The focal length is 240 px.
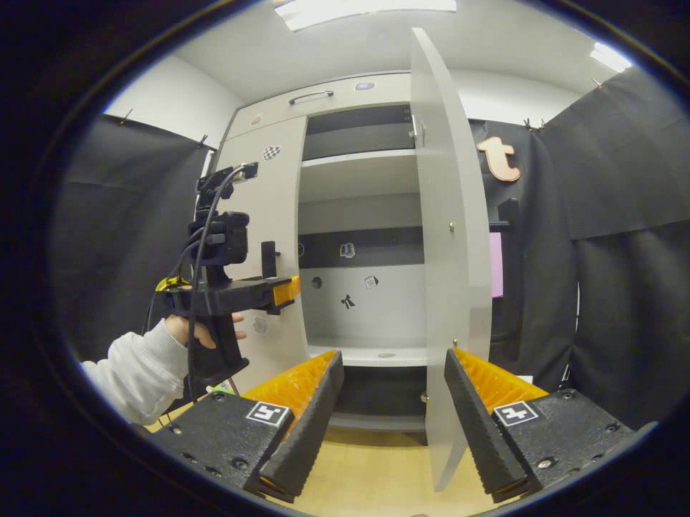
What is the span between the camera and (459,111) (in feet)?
0.387

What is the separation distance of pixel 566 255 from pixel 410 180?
83.6cm

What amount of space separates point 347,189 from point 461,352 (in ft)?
1.888

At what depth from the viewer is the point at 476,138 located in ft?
2.753

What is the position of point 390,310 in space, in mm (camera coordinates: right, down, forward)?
(136, 181, 678)

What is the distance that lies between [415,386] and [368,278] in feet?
1.295

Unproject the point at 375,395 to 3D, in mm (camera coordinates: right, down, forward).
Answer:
(67, 447, 554)

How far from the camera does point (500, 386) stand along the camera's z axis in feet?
0.250

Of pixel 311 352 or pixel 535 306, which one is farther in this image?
pixel 535 306

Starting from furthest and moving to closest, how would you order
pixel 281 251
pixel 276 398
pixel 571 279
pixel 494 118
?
pixel 494 118
pixel 571 279
pixel 281 251
pixel 276 398

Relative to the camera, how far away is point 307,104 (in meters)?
0.440

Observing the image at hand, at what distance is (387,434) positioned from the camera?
0.485 m

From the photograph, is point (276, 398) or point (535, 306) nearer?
point (276, 398)

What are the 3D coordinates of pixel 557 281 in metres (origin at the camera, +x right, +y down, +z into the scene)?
(0.909, 0.112, 0.681)

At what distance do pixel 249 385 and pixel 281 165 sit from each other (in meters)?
0.577

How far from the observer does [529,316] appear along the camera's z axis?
2.384 feet

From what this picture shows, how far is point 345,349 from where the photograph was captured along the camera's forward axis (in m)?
0.537

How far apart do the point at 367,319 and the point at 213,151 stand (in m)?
0.740

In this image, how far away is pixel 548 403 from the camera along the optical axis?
0.045 metres

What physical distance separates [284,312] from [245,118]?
58.9 centimetres

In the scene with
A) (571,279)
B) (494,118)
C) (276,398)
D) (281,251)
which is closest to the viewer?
(276,398)

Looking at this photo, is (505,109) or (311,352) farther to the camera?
(505,109)

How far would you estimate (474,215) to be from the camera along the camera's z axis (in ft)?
0.375
